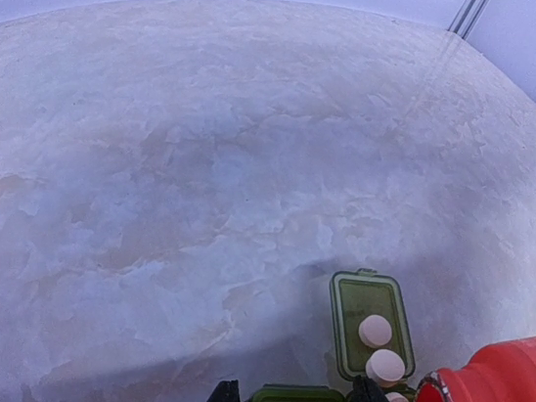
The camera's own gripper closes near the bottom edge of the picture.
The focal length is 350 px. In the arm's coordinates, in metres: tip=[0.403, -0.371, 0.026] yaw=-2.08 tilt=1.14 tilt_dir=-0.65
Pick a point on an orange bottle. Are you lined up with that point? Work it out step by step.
Orange bottle: at (526, 399)
Where the gripper would land if lowered vertically: (295, 395)
Offset right in the picture ≈ 0.034 m
Offset up in the picture ≈ -0.014 m
Picture right, in the arm's axes = (cos(yaw), sin(yaw)) = (cos(-2.08), sin(-2.08)) = (-0.487, -0.873)
Picture up, in the arm's axes = (-sin(yaw), cos(yaw)) = (0.873, -0.487)
Move = offset right * picture right + offset up * picture up = 0.034 * (-0.487, -0.873) + (-0.014) * (0.873, -0.487) = (-0.029, -0.023) m
Target = tip + move = (0.403, -0.371) + (-0.029, -0.023) = (0.374, -0.394) m
Distance to move = sqrt((-0.029)^2 + (-0.023)^2) = 0.037 m
Lined up (within 0.02 m)? 0.037 >= 0.02, so no
